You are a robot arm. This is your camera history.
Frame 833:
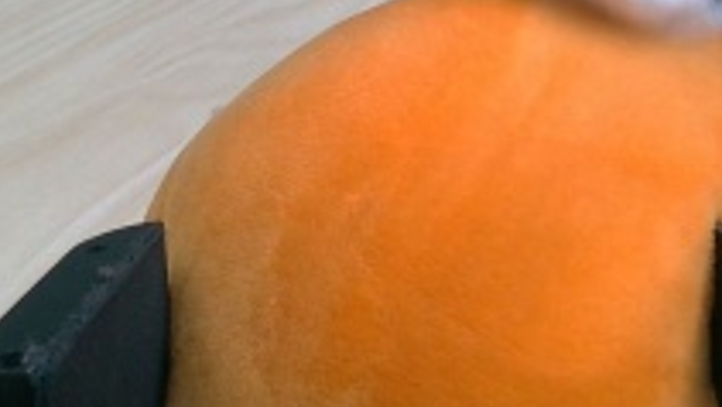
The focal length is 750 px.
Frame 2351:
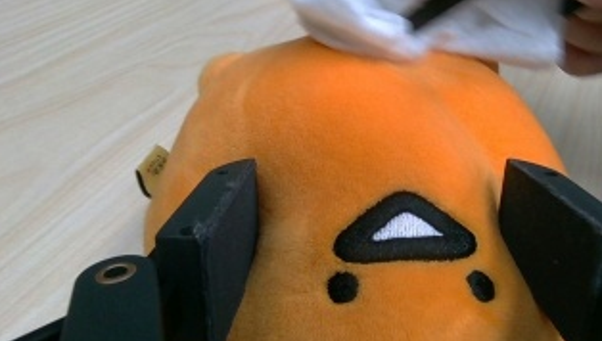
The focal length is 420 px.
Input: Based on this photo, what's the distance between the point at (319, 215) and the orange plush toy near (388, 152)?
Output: Best guess: 0.8 inches.
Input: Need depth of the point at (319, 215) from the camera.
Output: That's 3.5 inches.
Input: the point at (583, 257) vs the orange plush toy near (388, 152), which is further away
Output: The orange plush toy near (388, 152).
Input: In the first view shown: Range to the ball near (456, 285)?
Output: Close to 3.2 inches.
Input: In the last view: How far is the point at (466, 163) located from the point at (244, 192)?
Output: It comes to 2.0 inches.
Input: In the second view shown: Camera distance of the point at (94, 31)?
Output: The point at (94, 31) sits about 9.7 inches away.
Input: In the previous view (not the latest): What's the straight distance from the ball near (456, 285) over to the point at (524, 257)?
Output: Roughly 0.3 inches in a straight line.
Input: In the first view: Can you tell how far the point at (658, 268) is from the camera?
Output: That's 3.3 inches.
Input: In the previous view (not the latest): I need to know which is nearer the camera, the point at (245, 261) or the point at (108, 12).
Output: The point at (245, 261).
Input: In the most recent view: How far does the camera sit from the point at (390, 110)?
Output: 3.6 inches or so.
